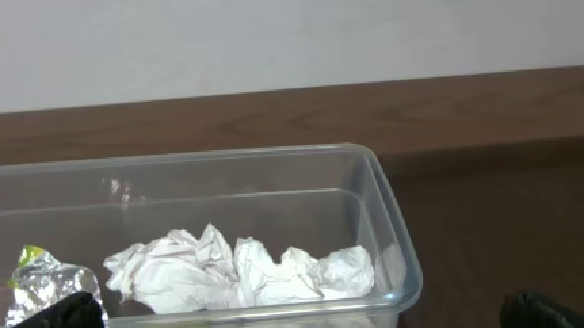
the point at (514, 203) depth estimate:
378 mm
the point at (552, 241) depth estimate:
337 mm
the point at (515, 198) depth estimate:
385 mm
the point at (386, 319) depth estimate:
195 mm
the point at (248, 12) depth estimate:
558 mm
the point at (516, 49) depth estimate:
611 mm
